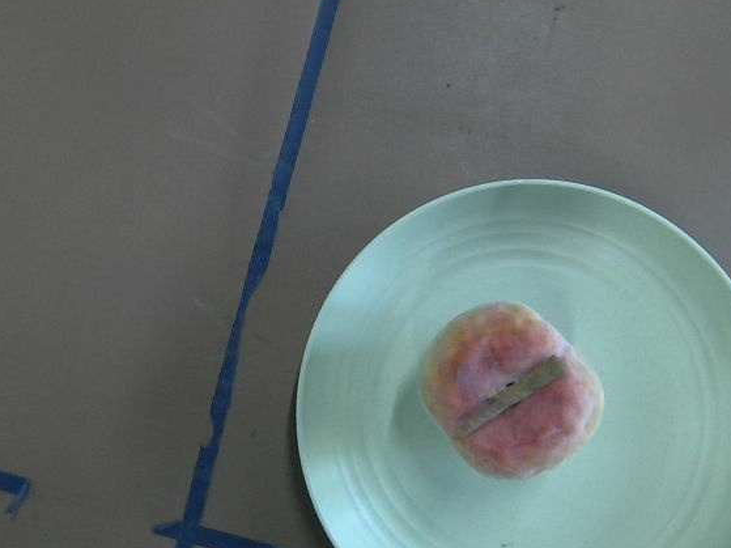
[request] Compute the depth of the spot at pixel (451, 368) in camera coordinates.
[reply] about 26.0 cm
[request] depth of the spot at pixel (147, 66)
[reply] about 34.4 cm
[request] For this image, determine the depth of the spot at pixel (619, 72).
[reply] about 33.5 cm
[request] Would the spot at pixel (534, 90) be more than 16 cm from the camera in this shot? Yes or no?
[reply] yes
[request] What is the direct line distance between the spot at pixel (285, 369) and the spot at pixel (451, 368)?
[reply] about 10.4 cm
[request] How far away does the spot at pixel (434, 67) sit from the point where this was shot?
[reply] about 33.8 cm
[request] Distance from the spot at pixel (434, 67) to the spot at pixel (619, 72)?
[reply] about 10.1 cm
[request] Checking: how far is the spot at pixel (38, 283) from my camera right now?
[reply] about 33.3 cm
